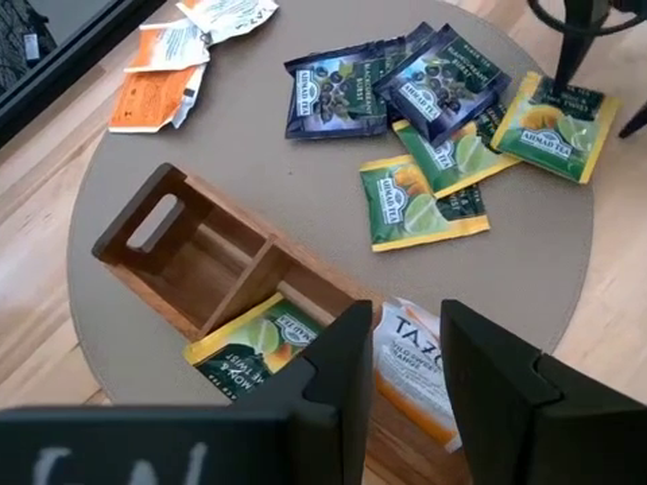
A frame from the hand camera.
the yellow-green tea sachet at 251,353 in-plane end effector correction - left: 3 inches and down: 3 inches
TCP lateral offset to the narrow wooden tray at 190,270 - left: 5 inches
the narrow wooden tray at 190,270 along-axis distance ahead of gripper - 7 inches
